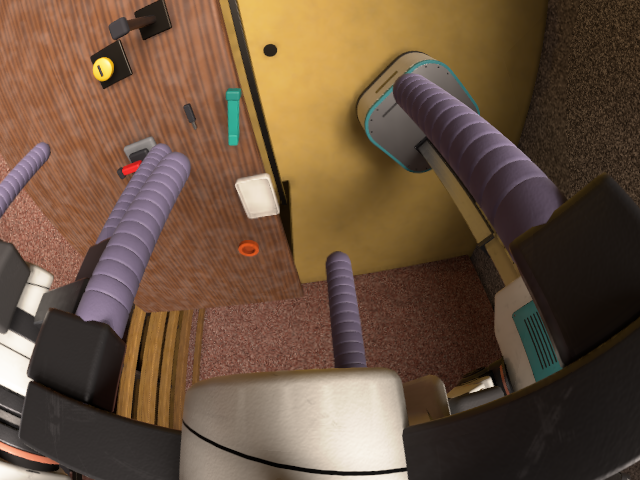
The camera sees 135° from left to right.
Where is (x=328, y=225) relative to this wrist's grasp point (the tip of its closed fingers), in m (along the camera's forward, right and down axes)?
(1.779, 0.068, -0.069)

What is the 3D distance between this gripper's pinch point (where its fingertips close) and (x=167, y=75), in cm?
52.4

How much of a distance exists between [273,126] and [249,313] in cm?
165.2

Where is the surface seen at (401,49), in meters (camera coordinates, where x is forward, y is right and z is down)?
(1.027, 0.388, -0.906)

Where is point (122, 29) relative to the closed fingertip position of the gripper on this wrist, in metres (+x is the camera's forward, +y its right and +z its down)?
(0.102, -0.288, -0.282)

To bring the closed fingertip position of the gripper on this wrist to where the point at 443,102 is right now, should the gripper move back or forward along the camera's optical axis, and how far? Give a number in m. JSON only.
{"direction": "back", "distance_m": 0.070}

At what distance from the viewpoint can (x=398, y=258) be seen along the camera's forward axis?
2332 millimetres

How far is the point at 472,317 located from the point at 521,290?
186.0 cm

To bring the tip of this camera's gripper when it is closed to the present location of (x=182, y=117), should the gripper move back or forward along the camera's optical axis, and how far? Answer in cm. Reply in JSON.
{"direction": "forward", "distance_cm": 37.2}

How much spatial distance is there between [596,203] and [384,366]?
2147 millimetres

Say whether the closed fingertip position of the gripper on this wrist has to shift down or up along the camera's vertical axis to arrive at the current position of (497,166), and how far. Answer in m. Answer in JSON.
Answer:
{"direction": "down", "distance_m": 0.018}

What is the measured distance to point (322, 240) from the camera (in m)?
2.033

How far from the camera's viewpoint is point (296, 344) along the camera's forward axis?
2089 millimetres

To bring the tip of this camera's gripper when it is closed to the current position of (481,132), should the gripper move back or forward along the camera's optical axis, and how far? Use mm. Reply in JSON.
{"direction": "back", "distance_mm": 84}

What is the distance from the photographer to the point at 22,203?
3.484ft

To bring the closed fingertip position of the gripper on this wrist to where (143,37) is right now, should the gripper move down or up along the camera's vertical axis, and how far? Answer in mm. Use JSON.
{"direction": "up", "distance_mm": 364}

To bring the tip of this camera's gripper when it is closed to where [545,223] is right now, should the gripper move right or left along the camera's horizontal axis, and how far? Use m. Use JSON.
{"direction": "right", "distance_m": 0.045}

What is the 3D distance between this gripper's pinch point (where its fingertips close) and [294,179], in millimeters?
1486

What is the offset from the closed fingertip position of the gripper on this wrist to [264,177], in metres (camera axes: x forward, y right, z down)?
(0.507, -0.129, -0.120)

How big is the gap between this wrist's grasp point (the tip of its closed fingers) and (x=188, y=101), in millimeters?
516
